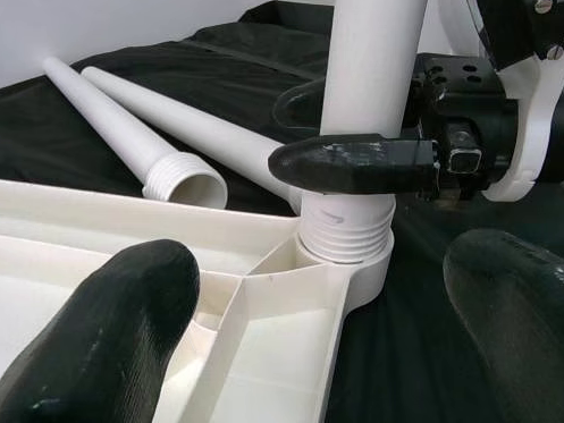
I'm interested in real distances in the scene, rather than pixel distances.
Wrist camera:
Input: Measure how far point x=371, y=95 and point x=384, y=347 are from each other.
Output: 0.153 m
Input: What is the distance between the camera and point x=371, y=95?
Output: 0.203 m
Input: Okay, how far behind point x=378, y=151 does point x=384, y=347 sit?
Output: 0.075 m
Input: Compute the depth of point x=389, y=5 in camera coordinates.
Output: 0.187 m
Input: If you measured straight from point x=309, y=142 to point x=108, y=79 with a ruler, what would you get?
Output: 0.451 m
